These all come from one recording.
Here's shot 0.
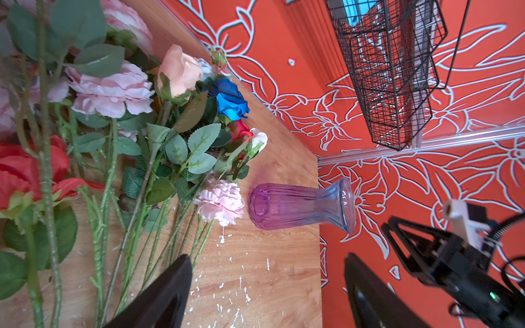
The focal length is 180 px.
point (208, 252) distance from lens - 338 mm
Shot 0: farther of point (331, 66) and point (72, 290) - Point (331, 66)
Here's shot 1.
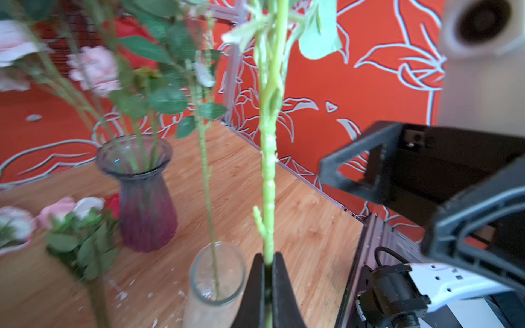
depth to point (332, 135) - 641 mm
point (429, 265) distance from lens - 331 mm
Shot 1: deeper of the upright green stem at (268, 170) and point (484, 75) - Point (484, 75)
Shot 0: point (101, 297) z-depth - 203 mm
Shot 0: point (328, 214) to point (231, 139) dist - 212 mm
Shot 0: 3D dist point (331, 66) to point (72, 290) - 575 mm
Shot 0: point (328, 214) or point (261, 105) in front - Point (328, 214)
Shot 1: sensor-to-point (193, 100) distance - 200 mm
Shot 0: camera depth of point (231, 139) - 296 mm
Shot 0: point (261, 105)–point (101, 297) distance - 491 mm
